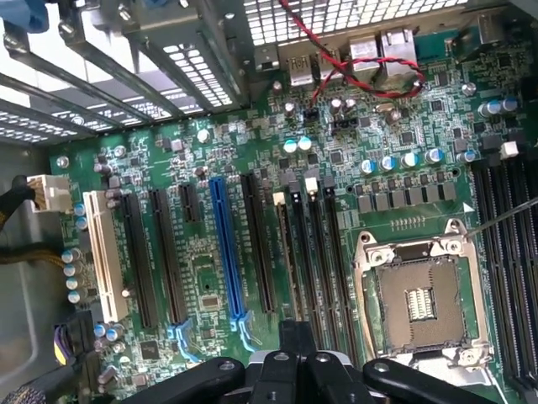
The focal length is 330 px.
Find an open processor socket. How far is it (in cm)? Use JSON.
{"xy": [416, 298], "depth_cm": 21.1}
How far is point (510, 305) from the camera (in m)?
0.21
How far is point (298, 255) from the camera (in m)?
0.21
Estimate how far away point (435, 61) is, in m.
0.21
